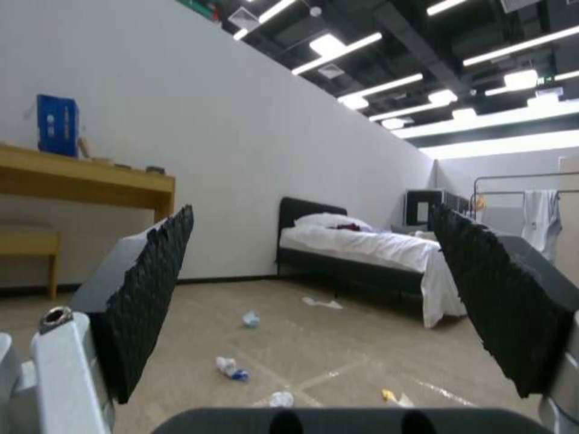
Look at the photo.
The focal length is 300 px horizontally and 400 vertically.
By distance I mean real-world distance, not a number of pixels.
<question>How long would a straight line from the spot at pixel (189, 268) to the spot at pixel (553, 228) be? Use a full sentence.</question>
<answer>The segment joining the spot at pixel (189, 268) and the spot at pixel (553, 228) has a length of 4.61m.</answer>
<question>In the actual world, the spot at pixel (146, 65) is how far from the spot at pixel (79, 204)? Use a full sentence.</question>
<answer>The straight-line distance between the spot at pixel (146, 65) and the spot at pixel (79, 204) is 1.11m.</answer>
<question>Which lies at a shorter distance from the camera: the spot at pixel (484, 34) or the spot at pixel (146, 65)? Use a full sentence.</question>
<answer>In this photo, of the spot at pixel (484, 34) and the spot at pixel (146, 65), the one closer to the camera is the spot at pixel (146, 65).</answer>
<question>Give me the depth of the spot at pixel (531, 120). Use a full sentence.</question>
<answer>The z-distance from the camera to the spot at pixel (531, 120) is 6.99m.</answer>
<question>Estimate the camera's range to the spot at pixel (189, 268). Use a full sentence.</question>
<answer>The z-distance from the camera to the spot at pixel (189, 268) is 3.00m.</answer>
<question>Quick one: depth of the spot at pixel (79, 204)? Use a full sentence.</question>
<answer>The camera sees the spot at pixel (79, 204) at a depth of 2.42m.</answer>
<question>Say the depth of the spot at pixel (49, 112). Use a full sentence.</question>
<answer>Looking through the camera, the spot at pixel (49, 112) is about 1.98m away.</answer>
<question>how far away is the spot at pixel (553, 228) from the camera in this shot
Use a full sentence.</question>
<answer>The estimated depth of the spot at pixel (553, 228) from the camera is 3.85m.</answer>
